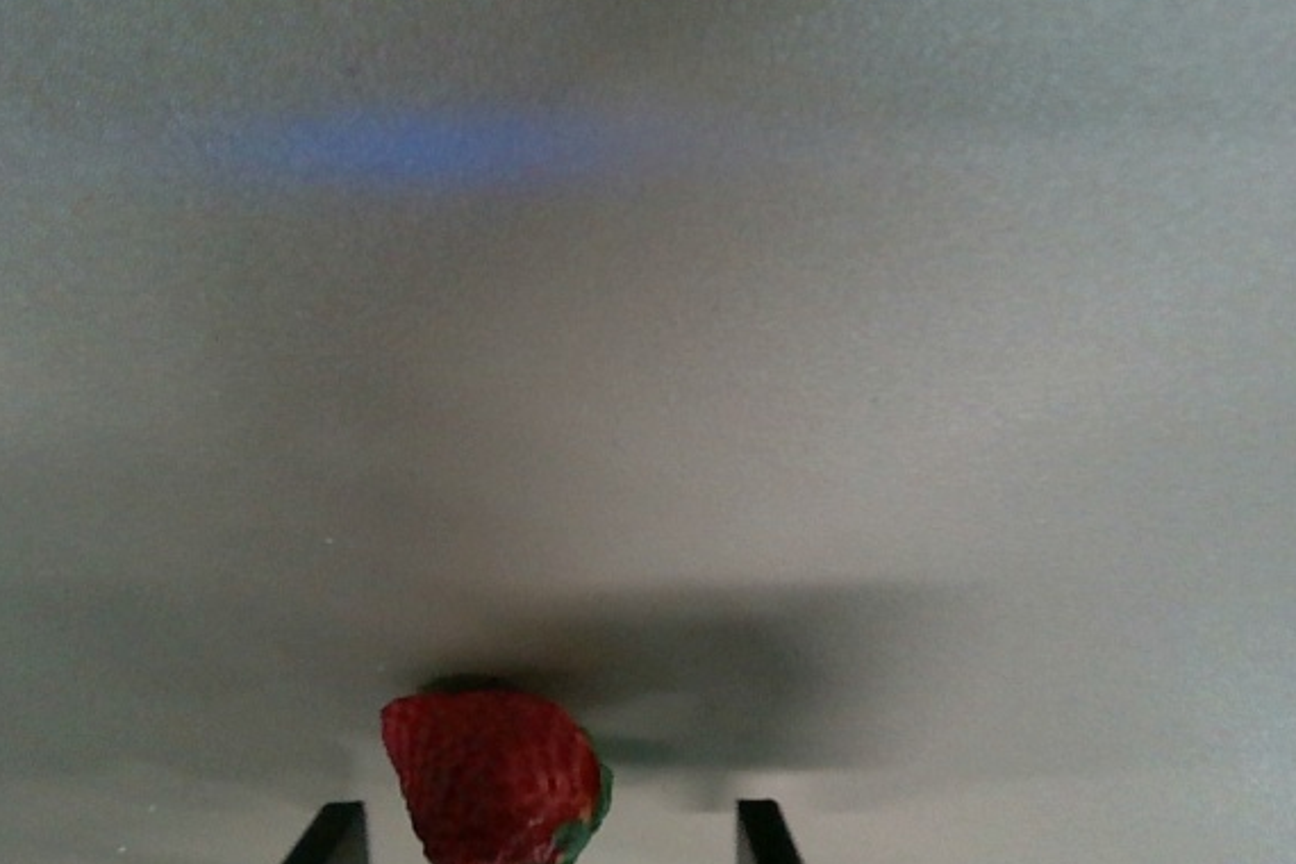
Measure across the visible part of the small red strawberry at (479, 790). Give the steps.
True size ≈ 3.0 cm
Edge pixels: (413, 821), (588, 741)
Apparent size = √((588 - 413)² + (821 - 741)²) = 192 px
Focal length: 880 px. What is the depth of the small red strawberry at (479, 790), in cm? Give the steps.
Distance = focal length × true size / apparent size = 880 × 3.0 / 192 = 13.8 cm
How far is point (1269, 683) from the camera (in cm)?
14.8
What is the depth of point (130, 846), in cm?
18.3
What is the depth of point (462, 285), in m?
0.107
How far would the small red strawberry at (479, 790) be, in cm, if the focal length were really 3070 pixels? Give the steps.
Distance = focal length × true size / apparent size = 3070 × 3.0 / 192 = 48.0 cm
